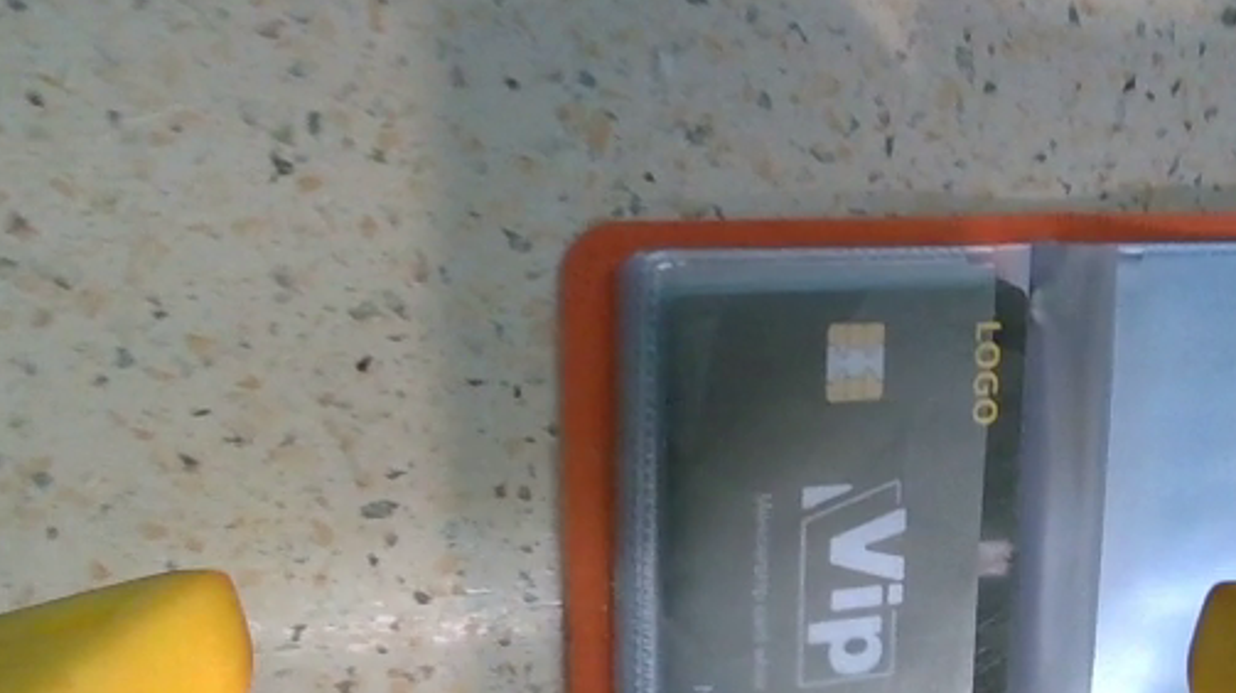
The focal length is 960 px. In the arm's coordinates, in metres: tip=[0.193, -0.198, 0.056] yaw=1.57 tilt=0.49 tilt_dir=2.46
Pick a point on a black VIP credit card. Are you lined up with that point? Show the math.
Black VIP credit card: at (826, 551)
Going straight down, the gripper lands at: (631, 511)
Offset right in the picture ≈ 0.028 m
Offset up in the picture ≈ -0.009 m
Picture right, in the arm's axes = (cos(yaw), sin(yaw)) = (cos(1.57), sin(1.57)) = (0.001, 1.000)
Picture up, in the arm's axes = (-sin(yaw), cos(yaw)) = (-1.000, 0.001)
Move = offset right × picture right + offset up × picture up = 0.028 × (0.001, 1.000) + (-0.009) × (-1.000, 0.001) = (0.009, 0.028) m
New position = tip + move = (0.193, -0.198) + (0.009, 0.028) = (0.202, -0.170) m
Length of the move = √(0.009² + 0.028²) = 0.029 m
Lined up (within 0.02 m)? 0.029 ≥ 0.02, so no
